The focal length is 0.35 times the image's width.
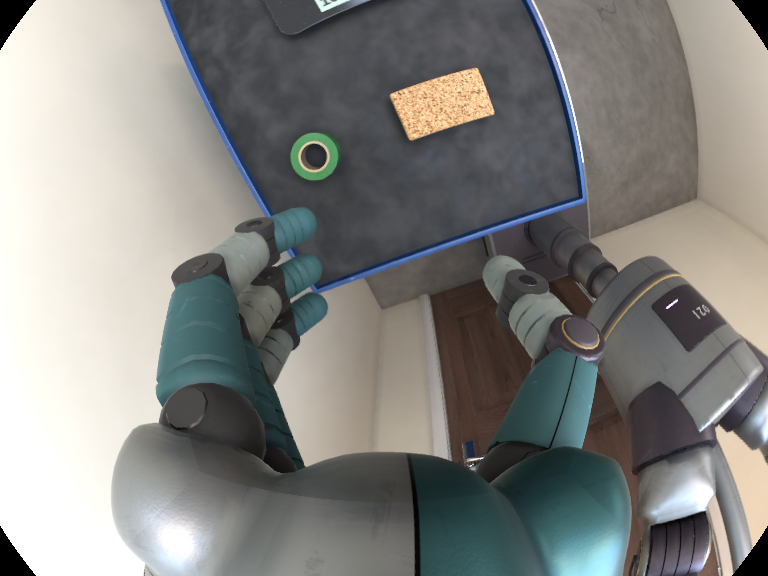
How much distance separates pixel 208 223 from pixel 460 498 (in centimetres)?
69.9

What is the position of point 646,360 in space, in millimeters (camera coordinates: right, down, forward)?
(507, 140, 338)

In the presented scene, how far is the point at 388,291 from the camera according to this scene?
1.60 meters

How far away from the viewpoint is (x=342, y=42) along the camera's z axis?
9.19 inches

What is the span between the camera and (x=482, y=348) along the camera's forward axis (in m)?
1.13

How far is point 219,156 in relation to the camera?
24.61 inches

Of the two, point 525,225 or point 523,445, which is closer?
point 523,445

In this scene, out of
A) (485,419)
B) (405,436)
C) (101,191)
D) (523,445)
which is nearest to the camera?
(523,445)

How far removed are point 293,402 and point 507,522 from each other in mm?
723

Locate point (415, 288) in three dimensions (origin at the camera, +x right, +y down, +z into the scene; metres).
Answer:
(0.184, 0.003, 1.586)

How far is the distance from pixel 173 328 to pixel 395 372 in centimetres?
122.8

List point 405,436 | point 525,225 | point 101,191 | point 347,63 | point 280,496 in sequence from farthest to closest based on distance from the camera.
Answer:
point 525,225, point 405,436, point 101,191, point 347,63, point 280,496

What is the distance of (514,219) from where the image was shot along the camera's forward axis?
1.150 feet

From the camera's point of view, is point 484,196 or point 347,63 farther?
point 484,196

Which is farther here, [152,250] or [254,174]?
[152,250]

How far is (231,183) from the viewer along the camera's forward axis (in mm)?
661

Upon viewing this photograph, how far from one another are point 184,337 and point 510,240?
1.22 m

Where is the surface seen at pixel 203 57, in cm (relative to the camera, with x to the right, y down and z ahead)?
(-25.6, -32.6, 22.4)

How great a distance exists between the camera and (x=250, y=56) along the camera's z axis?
0.23m

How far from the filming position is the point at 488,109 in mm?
253

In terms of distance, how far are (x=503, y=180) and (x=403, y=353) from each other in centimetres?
109.1

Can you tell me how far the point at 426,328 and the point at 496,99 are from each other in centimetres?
118.7

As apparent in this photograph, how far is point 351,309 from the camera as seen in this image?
4.055 ft
